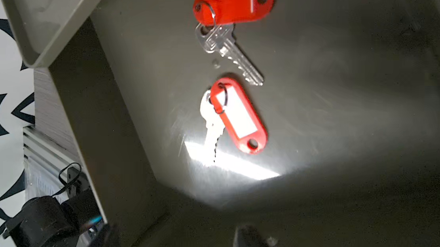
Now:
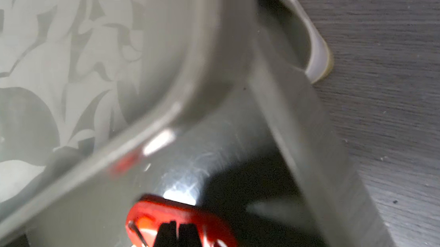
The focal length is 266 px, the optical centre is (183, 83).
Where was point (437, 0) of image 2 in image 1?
out of view
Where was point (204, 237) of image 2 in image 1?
out of view
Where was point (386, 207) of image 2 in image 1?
hidden
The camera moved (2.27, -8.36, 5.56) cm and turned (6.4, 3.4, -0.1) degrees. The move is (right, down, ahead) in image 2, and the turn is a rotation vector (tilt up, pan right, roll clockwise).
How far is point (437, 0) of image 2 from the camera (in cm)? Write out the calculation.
Match in image 1: out of view, so can't triangulate
Depth: about 17.2 cm
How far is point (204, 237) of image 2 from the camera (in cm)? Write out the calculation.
Match in image 1: out of view, so can't triangulate
Depth: about 9.8 cm
